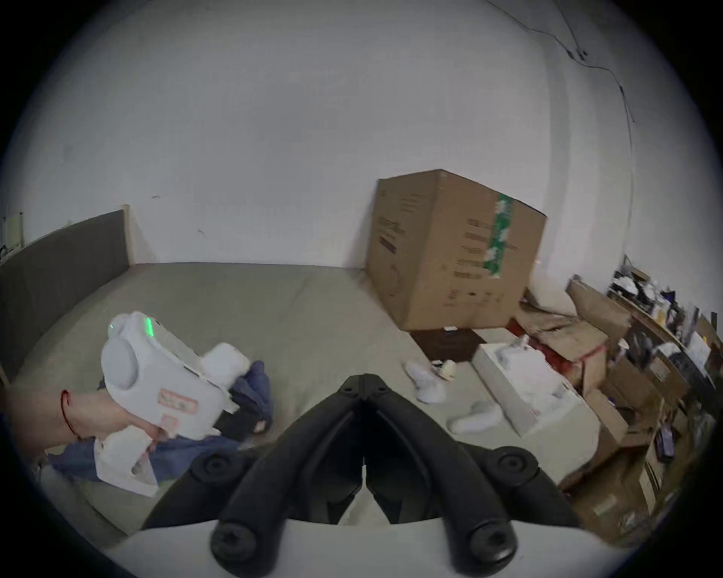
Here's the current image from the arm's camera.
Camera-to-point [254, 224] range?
Around 97 centimetres

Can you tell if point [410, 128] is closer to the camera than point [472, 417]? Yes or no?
No

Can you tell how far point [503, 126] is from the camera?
Around 95 centimetres

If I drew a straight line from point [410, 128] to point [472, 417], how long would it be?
Around 125 centimetres

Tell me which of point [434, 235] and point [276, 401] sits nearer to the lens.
Point [276, 401]

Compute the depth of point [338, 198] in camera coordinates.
Around 101 centimetres

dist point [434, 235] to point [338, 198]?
Around 64 centimetres

